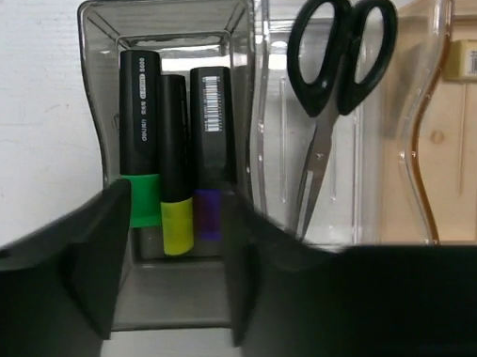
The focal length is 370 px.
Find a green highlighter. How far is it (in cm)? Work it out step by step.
Pixel: (140, 64)
Endpoints: (140, 50), (140, 226)
Size in pixels = 226 - 50 = 176 px
Real size ≈ 10.4 cm
Depth = focal length × real size / size in pixels = 370 × 10.4 / 176 = 21.9 cm
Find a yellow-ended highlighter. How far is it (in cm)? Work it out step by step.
Pixel: (173, 124)
Endpoints: (171, 74), (178, 253)
Size in pixels = √((178 - 171)² + (253 - 74)²) = 179 px
Real size ≈ 10.6 cm
Depth = focal length × real size / size in pixels = 370 × 10.6 / 179 = 21.9 cm
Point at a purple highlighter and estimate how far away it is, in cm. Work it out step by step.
Pixel: (211, 113)
Endpoints: (210, 67), (216, 239)
Size in pixels = √((216 - 210)² + (239 - 67)²) = 172 px
Real size ≈ 10.4 cm
Depth = focal length × real size / size in pixels = 370 × 10.4 / 172 = 22.4 cm
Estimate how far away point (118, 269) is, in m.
0.117
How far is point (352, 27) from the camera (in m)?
0.183
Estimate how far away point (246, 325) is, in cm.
7.5
